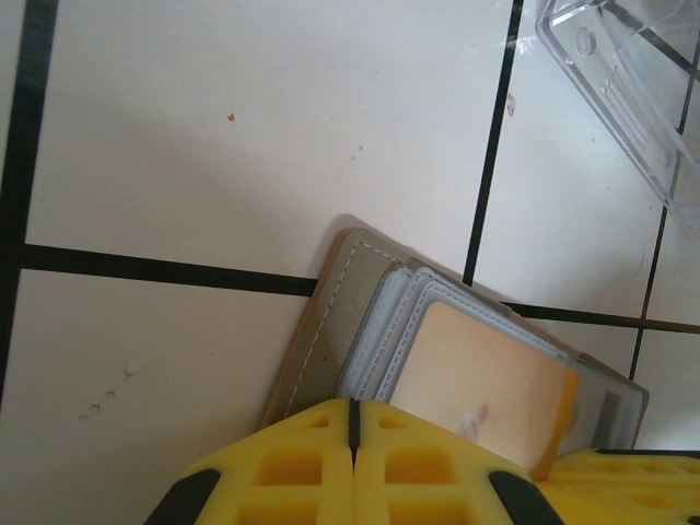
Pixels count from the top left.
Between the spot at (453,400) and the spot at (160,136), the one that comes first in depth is the spot at (160,136).
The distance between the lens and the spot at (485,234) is 11.9 cm.
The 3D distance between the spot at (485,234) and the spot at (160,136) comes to 8.4 cm.
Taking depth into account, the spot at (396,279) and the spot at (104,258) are 5.9 cm apart.
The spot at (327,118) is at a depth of 9.1 cm.
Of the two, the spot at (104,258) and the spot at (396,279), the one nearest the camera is the spot at (104,258).
